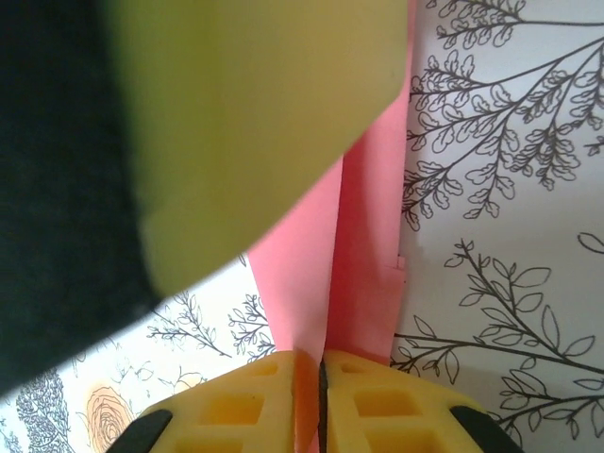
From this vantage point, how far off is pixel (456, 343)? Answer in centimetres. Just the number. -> 7.8
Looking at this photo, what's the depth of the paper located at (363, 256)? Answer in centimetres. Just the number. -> 8.6
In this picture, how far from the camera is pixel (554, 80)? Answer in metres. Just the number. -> 0.067
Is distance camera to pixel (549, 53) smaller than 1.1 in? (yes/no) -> No
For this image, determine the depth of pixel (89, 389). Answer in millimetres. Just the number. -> 158
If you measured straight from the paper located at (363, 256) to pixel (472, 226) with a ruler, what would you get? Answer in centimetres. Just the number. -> 2.4
